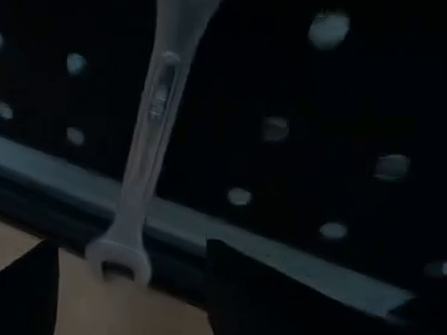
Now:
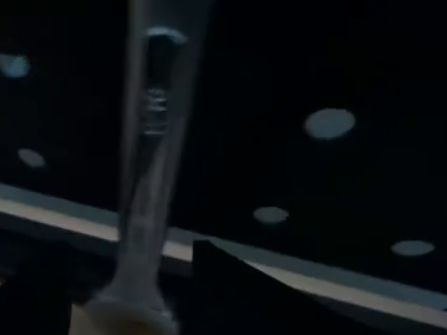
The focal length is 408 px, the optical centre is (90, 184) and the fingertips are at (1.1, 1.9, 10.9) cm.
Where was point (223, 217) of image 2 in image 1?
[199, 194]
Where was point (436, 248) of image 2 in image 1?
[348, 232]
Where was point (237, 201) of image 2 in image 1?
[210, 182]
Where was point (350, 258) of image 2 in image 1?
[291, 237]
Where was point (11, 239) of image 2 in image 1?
[42, 201]
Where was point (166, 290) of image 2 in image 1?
[145, 244]
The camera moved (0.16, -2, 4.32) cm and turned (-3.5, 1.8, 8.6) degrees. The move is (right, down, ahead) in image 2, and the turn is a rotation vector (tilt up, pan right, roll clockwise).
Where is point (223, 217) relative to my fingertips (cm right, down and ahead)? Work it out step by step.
In image 1: (199, 194)
Lens distortion: small
Corrected for the turn = (199, 194) rotated by (3.5, -1.8, -8.6) degrees = (184, 154)
Parallax in y = 154 - 217 = -63 px
Pixels from centre = 154 - 184 = -30 px
Depth = (focal length * move down - pixels from centre * move ahead) / parallax = (408 * (-2) - (-30) * 4.32) / (-63) = (-816 - (-129.6)) / (-63) = -686.4 / (-63) = 10.9 cm
Right of the camera = (x - centre x) * depth / focal length = (223 - 90) * 10.9 / 408 = 3.6 cm
Down from the camera = (y - centre y) * depth / focal length = (217 - 184) * 10.9 / 408 = 0.9 cm
Offset = (right, down, depth) - fingertips = (3.6, 0.9, 10.9) - (1.1, 1.9, 10.9) = (2.5, -1.0, 0.0) cm
Is that point where the fingertips would close? maybe
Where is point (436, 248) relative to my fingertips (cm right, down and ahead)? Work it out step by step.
In image 1: (348, 232)
Lens distortion: small
Corrected for the turn = (348, 232) rotated by (3.5, -1.8, -8.6) degrees = (332, 169)
Parallax in x = 332 - 436 = -104 px
Pixels from centre = 332 - 90 = 242 px
Depth = (focal length * move right - pixels from centre * move ahead) / parallax = (408 * 0.16 - 242 * 4.32) / (-104) = (65.28 - 1045.44) / (-104) = -980.16 / (-104) = 9.4 cm
Right of the camera = (x - centre x) * depth / focal length = (436 - 90) * 9.4 / 408 = 8.0 cm
Down from the camera = (y - centre y) * depth / focal length = (248 - 184) * 9.4 / 408 = 1.5 cm
Offset = (right, down, depth) - fingertips = (8.0, 1.5, 9.4) - (1.1, 1.9, 10.9) = (6.9, -0.4, -1.5) cm
Is that point where the fingertips would close? no
